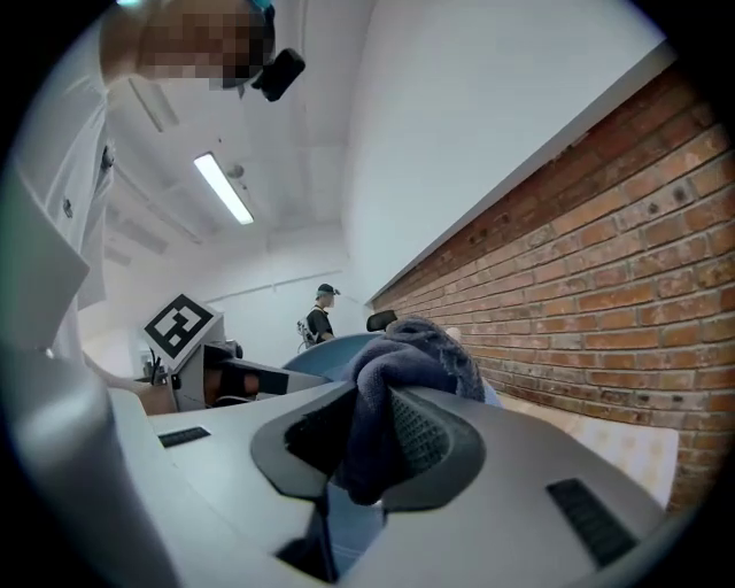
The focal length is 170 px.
| closer to camera (pixel (392, 374) vs pixel (267, 350)) | pixel (392, 374) |
| camera depth of pixel (363, 196) | 5.5ft |
| Distance (pixel (363, 196), pixel (443, 187)) | 4.2ft |
